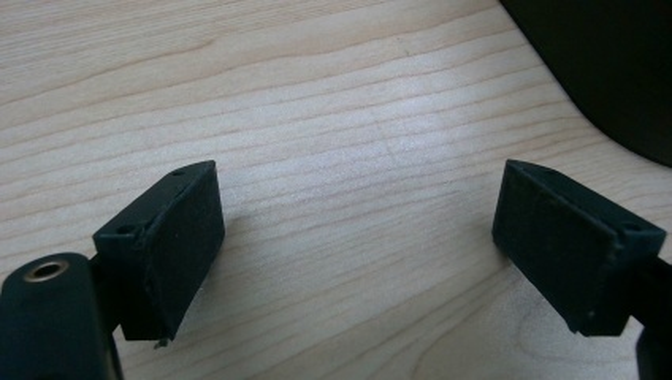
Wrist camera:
Euclidean point (427,200)–the dark tray wall seen at (610,72) - 6.8 centimetres
Euclidean point (572,18)–point (178,298) - 14.0 centimetres
Euclidean point (428,271)–point (262,102) - 7.8 centimetres
Euclidean point (297,106)–point (183,67) - 4.6 centimetres
estimated depth of the dark tray wall seen at (610,72) - 10.4 centimetres
camera depth of point (427,200) - 10.5 centimetres
nearer of point (178,298) and point (183,67) - Point (178,298)
point (428,271) distance from lens - 9.6 centimetres
